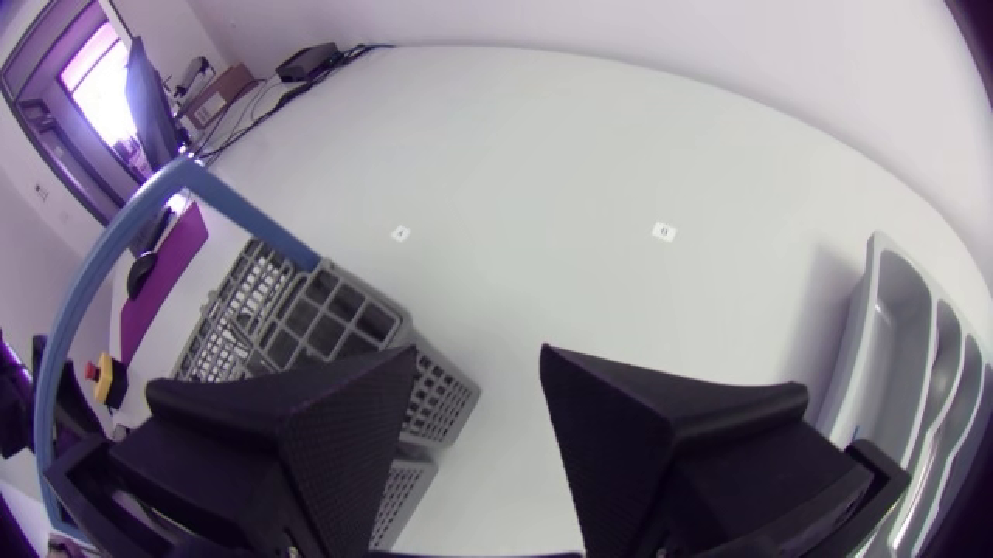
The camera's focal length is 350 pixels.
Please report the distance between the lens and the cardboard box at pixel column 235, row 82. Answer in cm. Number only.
147.7
